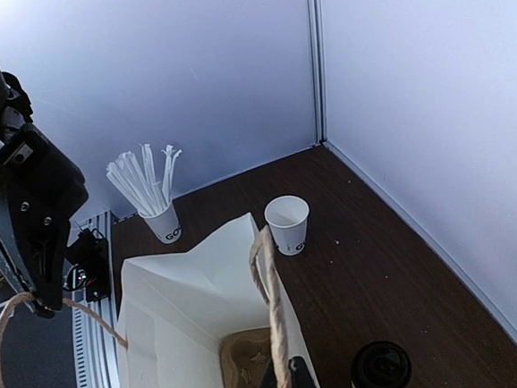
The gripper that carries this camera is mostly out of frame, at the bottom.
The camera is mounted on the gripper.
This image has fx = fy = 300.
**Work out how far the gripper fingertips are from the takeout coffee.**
approximately 34.3 cm

